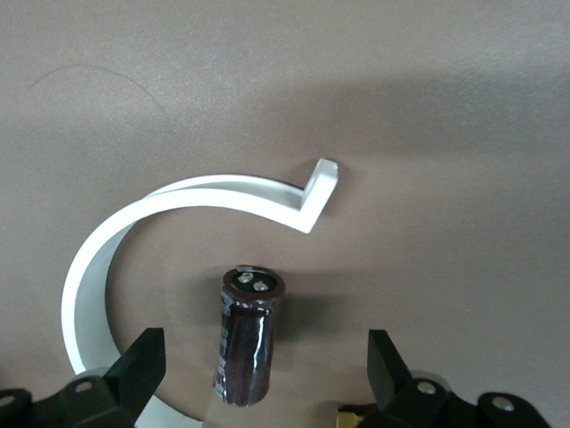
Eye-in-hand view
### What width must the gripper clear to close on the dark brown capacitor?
Around 1.0 inches across.

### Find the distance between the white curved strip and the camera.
I'd say 5.4 inches.

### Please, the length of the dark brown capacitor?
I'd guess 2.7 inches.

